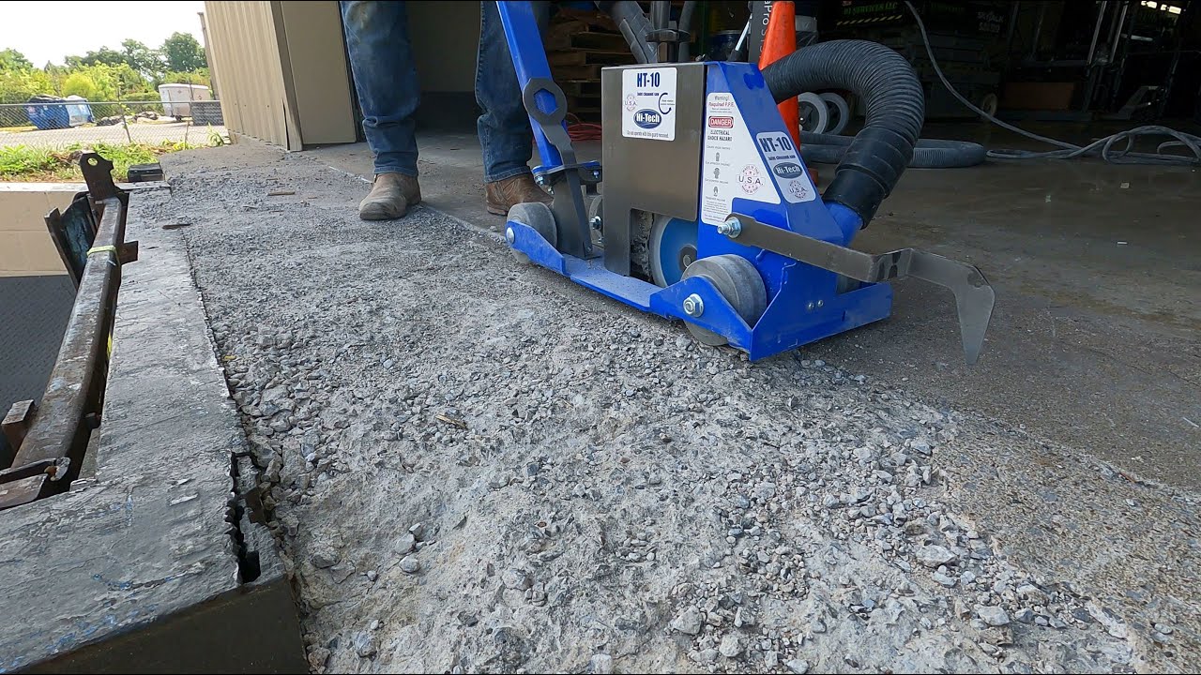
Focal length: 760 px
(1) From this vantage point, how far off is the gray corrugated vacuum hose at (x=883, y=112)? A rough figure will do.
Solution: 42 inches
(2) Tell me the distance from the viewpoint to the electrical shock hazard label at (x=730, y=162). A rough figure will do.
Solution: 41 inches
